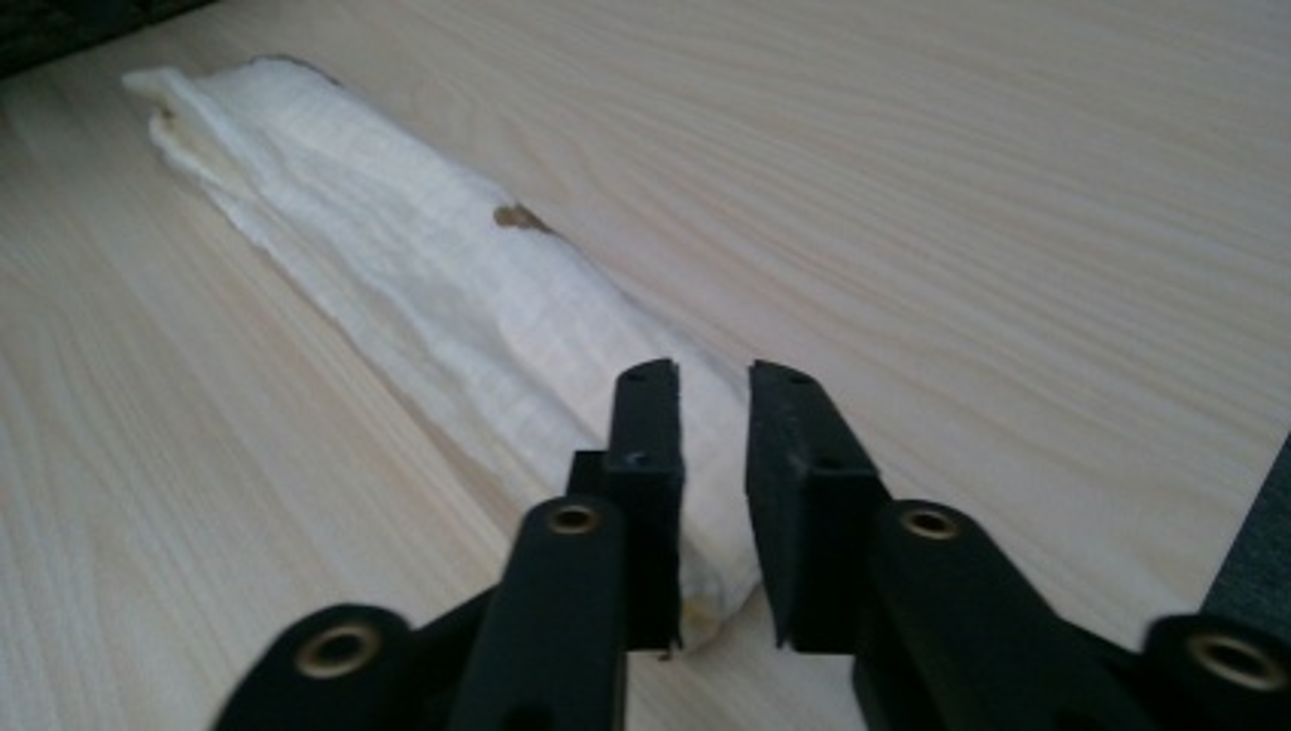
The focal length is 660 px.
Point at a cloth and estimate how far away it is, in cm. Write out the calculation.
Location: (485, 318)
Edge pixels: (396, 386), (535, 217)
Span in the image = √((535 - 396)² + (386 - 217)²) = 219 px
True span ≈ 6.6 cm
Distance = focal length × true span / span in the image = 660 × 6.6 / 219 = 19.9 cm
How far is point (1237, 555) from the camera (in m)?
0.150
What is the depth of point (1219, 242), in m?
0.211
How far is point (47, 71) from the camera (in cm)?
33.4
